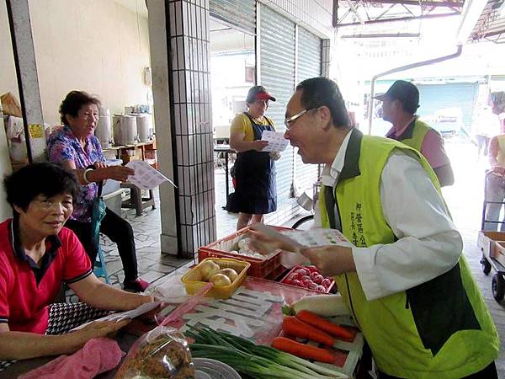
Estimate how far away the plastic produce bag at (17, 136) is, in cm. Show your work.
Edge pixels: (13, 116), (19, 162)
True size ≈ 30.2 cm
Size in the image = sqrt((19 - 13)^2 + (162 - 116)^2) = 46 px
Focal length ≈ 370 px
Distance = focal length * true size / size in the image = 370 * 30.2 / 46 = 242.9 cm
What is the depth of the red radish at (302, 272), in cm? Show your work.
Edge pixels: (295, 271), (310, 273)
True size ≈ 8.4 cm
Size in the image = sqrt((310 - 295)^2 + (273 - 271)^2) = 15 px
Distance = focal length * true size / size in the image = 370 * 8.4 / 15 = 207.2 cm
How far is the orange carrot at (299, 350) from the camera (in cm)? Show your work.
Edge pixels: (272, 341), (334, 359)
True size ≈ 20.9 cm
Size in the image = sqrt((334 - 272)^2 + (359 - 341)^2) = 65 px
Distance = focal length * true size / size in the image = 370 * 20.9 / 65 = 119.0 cm
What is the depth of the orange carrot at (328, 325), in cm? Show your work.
Edge pixels: (297, 313), (354, 338)
True size ≈ 21.8 cm
Size in the image = sqrt((354 - 297)^2 + (338 - 313)^2) = 62 px
Distance = focal length * true size / size in the image = 370 * 21.8 / 62 = 130.1 cm
